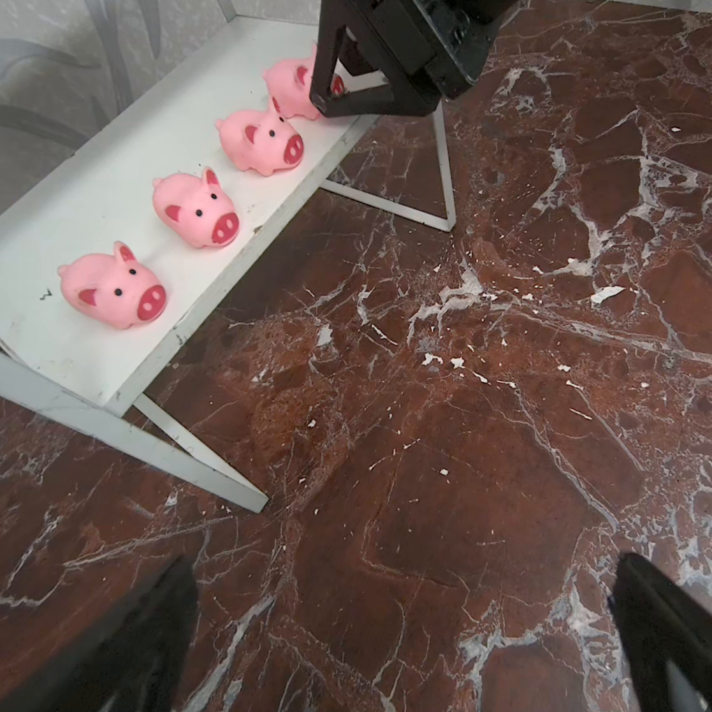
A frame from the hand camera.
What is the depth gap between the gripper fingertips and the endmost pig, along the approach direction only? Reply in plain English.
Answer: The axial distance from the jaws to the endmost pig is 227 mm.
In order to align with the endmost pig, should the arm translate left or right? Reply in plain English.
Answer: To bring the tool in line with the endmost pig, nudge it left.
you need to point at the endmost pig - up or down in your camera picture? Reply in plain English.
Answer: In the wrist camera frame, the gripper points at the endmost pig by going up.
